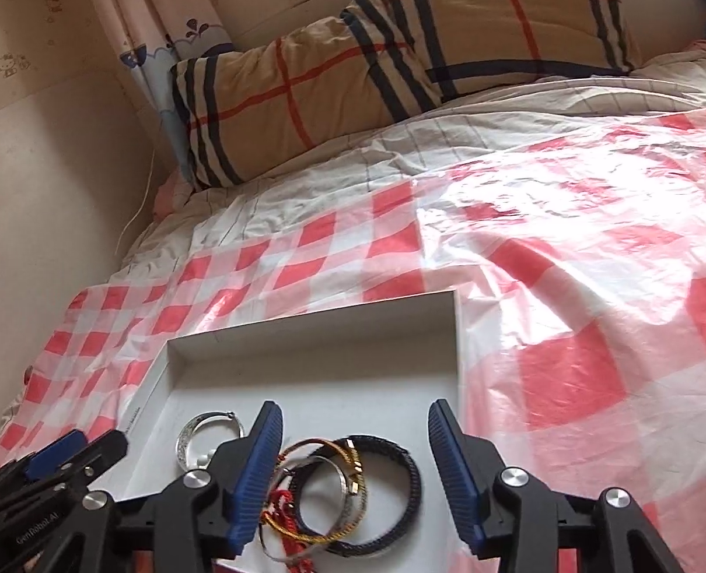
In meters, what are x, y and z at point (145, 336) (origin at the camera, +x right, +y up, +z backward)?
(-0.305, -0.066, -0.460)

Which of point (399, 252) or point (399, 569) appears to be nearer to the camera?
point (399, 569)

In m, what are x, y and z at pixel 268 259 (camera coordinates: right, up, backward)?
(-0.117, 0.038, -0.489)

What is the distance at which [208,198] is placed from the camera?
0.875 metres

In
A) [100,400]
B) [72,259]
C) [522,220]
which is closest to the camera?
[522,220]

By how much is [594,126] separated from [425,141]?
0.297 metres

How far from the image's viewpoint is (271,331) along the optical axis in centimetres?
28.7

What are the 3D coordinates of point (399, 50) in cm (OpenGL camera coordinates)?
(10.5, 54.8, -69.1)

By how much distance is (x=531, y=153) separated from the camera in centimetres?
40.6

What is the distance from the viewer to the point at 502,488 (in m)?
0.068

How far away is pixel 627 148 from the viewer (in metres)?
0.326

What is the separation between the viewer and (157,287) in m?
0.619

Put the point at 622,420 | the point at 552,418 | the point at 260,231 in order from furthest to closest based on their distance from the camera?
the point at 260,231
the point at 552,418
the point at 622,420

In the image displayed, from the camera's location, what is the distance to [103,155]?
871mm

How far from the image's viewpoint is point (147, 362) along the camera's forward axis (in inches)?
15.88

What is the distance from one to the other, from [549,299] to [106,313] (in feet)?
2.344

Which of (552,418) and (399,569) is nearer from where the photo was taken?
(399,569)

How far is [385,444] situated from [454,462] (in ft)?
0.354

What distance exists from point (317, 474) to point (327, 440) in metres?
0.024

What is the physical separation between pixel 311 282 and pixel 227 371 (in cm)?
12.4

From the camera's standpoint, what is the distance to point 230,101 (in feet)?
2.496

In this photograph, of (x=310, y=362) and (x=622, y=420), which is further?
(x=310, y=362)

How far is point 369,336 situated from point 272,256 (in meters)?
0.279
